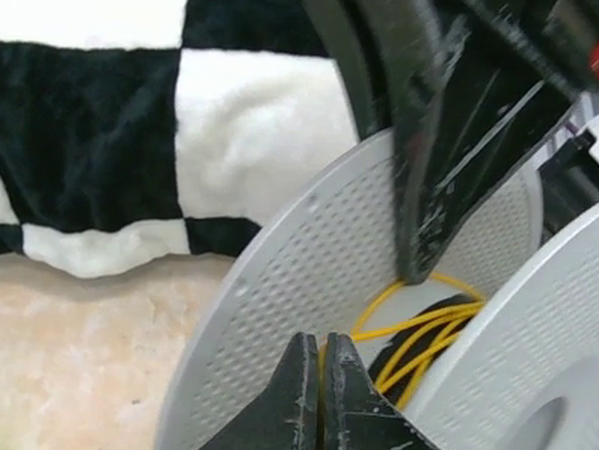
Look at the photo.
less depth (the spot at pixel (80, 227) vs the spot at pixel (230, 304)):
The spot at pixel (230, 304)
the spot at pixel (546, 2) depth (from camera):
165 millimeters
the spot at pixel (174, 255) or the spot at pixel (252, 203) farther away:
The spot at pixel (174, 255)
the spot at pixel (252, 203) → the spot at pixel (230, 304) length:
339 millimeters
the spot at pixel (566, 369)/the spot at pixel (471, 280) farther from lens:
The spot at pixel (471, 280)
